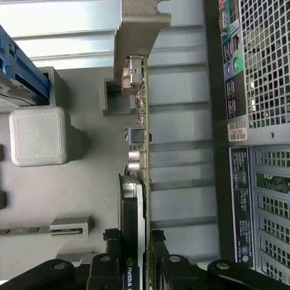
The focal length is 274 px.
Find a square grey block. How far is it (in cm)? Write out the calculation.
Position in the image: (39, 136)
Endpoints: (39, 108), (41, 165)
Size in the image = √((41 - 39)² + (165 - 108)²) = 57 px
Real size ≈ 2.8 cm
Distance from the camera = focal length × real size / size in the image = 274 × 2.8 / 57 = 13.5 cm
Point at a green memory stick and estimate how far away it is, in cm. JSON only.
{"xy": [11, 230], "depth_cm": 26.6}
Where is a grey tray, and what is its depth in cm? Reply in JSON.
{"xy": [83, 194], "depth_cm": 27.7}
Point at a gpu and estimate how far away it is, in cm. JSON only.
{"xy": [135, 159], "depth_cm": 15.9}
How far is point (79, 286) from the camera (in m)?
0.098
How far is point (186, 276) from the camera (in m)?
0.093
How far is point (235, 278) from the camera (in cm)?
9.3
